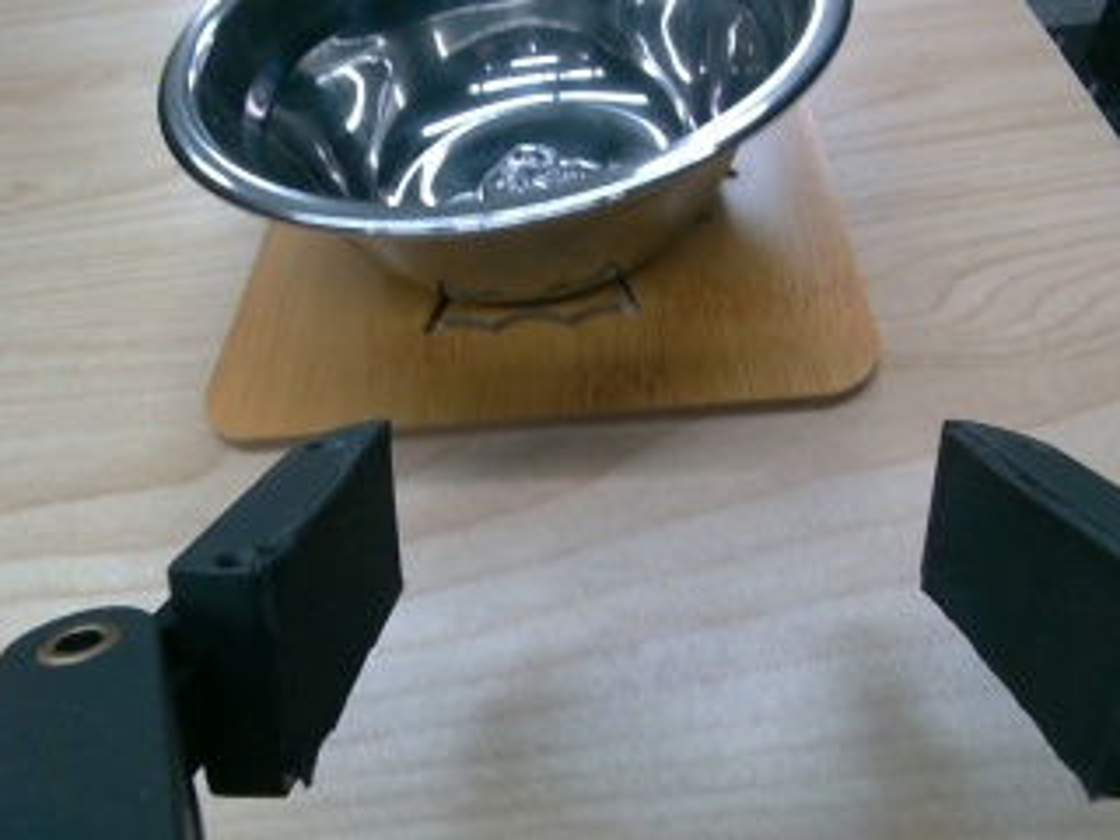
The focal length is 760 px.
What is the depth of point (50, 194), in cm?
22.2
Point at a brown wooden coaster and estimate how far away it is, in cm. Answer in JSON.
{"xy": [733, 327], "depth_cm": 15.6}
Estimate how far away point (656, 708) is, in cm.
11.9
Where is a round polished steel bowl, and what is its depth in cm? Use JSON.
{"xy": [502, 134], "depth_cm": 20.0}
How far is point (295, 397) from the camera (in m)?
0.16
